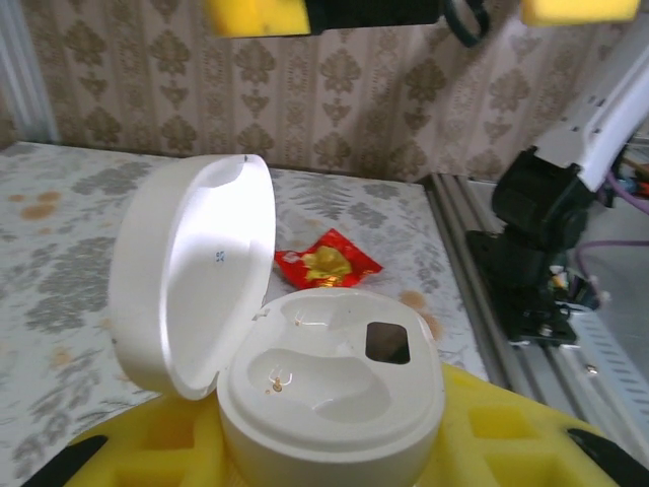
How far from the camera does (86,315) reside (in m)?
0.371

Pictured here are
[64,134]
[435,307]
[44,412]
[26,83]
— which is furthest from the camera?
[64,134]

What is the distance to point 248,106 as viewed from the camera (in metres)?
0.684

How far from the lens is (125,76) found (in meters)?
0.669

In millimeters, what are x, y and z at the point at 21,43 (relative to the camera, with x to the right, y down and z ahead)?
(-499, -327, 638)

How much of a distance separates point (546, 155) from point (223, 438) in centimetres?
41.1

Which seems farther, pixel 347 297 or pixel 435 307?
pixel 435 307

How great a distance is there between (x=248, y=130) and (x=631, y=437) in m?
0.658

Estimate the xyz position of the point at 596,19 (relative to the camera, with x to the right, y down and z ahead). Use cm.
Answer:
(6.4, -5.4, 9.4)

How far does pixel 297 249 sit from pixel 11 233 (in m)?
0.338

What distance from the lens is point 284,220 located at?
0.545 metres

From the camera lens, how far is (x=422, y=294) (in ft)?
1.454

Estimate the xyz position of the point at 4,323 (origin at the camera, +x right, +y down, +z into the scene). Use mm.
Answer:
(-292, 71, 353)

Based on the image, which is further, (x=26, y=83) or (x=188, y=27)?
(x=26, y=83)

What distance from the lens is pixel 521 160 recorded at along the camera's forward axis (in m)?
0.401

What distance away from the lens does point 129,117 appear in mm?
707

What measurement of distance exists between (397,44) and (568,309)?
0.456 metres

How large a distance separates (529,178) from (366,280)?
0.657ft

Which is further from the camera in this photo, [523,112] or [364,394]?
[523,112]

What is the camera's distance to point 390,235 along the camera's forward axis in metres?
0.539

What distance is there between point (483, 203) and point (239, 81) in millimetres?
453

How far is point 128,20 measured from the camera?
0.621m

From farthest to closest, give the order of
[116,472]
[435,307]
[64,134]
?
[64,134]
[435,307]
[116,472]
